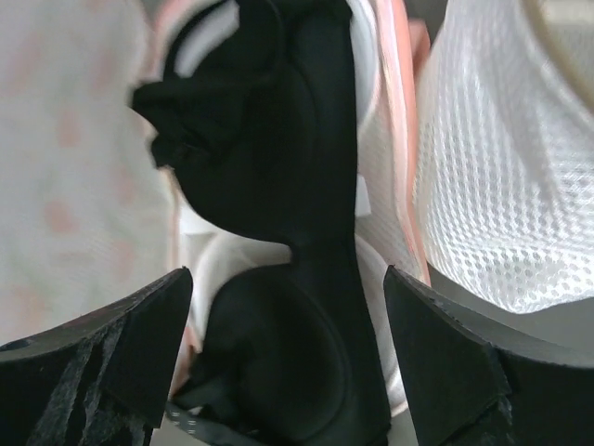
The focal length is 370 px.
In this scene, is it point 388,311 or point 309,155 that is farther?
point 309,155

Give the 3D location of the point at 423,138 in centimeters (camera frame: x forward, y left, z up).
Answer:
(17.0, -6.0, 4.1)

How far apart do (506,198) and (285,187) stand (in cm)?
11.1

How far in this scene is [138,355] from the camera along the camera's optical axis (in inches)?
3.82

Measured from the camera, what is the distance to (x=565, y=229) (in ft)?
0.44

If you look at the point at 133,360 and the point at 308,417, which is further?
the point at 308,417

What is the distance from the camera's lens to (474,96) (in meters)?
0.13

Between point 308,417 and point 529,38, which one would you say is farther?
point 308,417

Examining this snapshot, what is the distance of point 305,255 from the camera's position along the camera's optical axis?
205 mm

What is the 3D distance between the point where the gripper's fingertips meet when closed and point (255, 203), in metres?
0.07

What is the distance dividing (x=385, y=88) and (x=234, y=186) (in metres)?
0.10

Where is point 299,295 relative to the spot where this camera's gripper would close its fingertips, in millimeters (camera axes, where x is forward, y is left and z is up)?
(59, -5, -19)

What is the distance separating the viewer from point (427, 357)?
0.10 m

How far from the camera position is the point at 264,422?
9.14 inches

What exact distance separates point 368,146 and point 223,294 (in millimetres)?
129

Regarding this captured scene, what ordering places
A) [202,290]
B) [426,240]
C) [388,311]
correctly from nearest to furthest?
[388,311], [426,240], [202,290]

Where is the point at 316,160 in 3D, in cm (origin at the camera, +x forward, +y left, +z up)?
(19.9, -1.1, 3.6)

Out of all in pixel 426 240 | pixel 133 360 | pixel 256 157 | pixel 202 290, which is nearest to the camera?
pixel 133 360

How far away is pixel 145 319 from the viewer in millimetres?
101

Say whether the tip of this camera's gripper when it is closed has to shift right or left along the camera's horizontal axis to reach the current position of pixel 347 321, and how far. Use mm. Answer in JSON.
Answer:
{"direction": "right", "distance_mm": 32}

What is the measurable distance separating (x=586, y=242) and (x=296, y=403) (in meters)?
0.17

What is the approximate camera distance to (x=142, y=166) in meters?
0.28

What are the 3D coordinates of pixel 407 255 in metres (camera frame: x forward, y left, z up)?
(0.203, -0.062, -0.017)

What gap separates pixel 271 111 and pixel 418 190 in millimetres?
91

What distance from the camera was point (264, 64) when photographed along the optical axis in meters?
0.20

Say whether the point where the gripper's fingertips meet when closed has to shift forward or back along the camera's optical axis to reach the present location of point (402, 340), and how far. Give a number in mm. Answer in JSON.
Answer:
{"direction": "back", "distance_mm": 25}

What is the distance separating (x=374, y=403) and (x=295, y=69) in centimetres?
19.4
